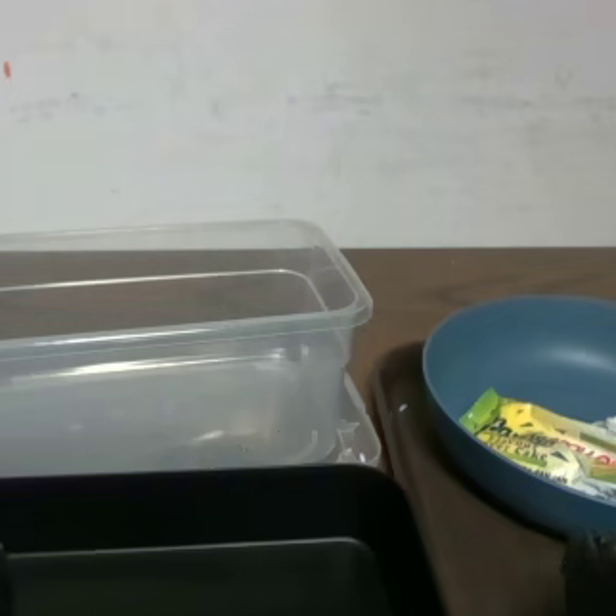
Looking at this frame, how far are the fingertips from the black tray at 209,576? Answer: About 20.7 centimetres.
